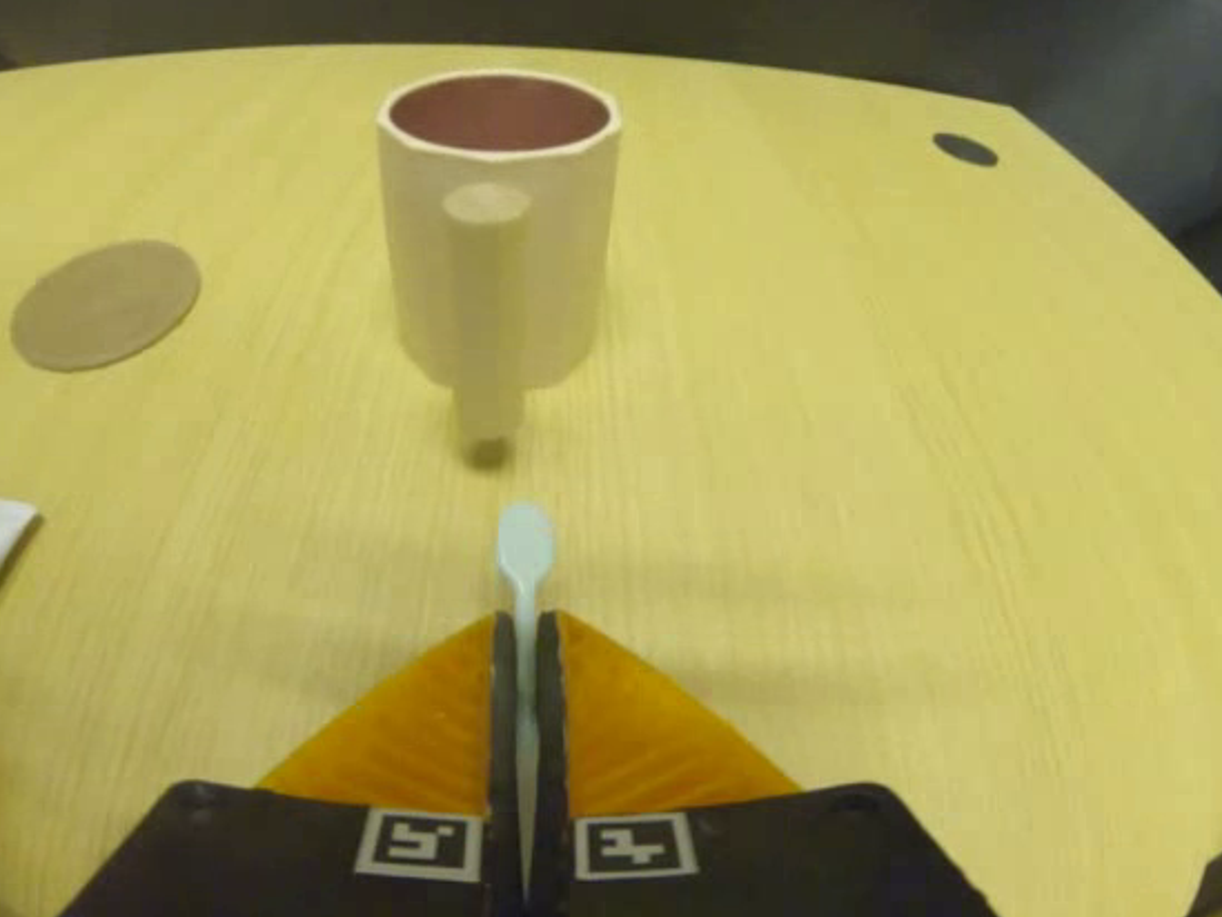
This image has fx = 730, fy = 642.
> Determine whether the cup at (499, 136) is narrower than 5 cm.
No.
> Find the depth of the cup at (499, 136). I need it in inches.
The depth is 10.2 in.
